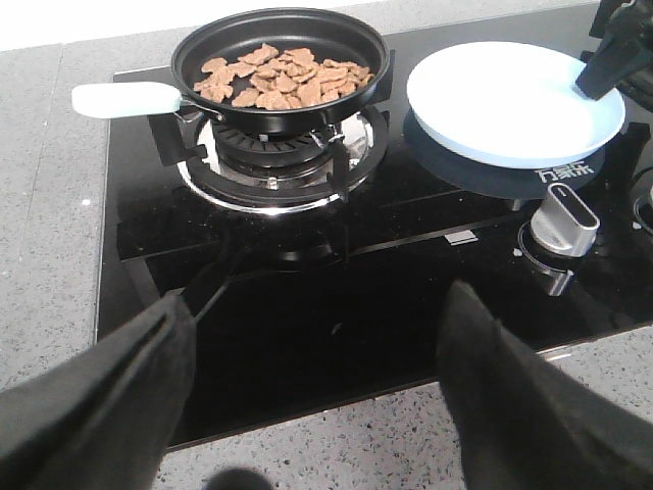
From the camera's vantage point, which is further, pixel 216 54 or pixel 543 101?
pixel 543 101

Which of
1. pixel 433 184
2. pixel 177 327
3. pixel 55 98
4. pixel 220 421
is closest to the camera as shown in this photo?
pixel 177 327

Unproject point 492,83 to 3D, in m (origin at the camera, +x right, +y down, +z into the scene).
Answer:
(0.162, -0.137, 0.494)

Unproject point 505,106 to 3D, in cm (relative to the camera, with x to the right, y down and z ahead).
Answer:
(16.6, -10.7, 46.7)

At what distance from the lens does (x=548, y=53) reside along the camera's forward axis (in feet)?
1.613

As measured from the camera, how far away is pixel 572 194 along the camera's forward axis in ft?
1.101

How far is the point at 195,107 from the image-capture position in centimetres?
37.2

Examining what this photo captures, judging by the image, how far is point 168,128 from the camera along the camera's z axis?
380 mm

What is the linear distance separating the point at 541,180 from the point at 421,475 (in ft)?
0.821

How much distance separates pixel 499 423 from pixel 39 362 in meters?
0.306

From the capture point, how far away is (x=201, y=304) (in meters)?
0.331

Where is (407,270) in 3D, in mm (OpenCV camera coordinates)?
(55, 33, 344)

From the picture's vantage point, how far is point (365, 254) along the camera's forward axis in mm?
355

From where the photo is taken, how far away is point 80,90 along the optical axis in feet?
0.942

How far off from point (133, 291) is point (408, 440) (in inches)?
7.92

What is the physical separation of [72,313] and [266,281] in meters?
0.128

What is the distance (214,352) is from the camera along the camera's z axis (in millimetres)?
306

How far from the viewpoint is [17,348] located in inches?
12.39

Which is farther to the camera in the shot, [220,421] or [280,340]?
[280,340]

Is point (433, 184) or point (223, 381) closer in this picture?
point (223, 381)

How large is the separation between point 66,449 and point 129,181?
0.381 m

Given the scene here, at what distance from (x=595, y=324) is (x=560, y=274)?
3.9cm

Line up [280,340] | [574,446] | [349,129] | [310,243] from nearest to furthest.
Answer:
[574,446] < [280,340] < [310,243] < [349,129]
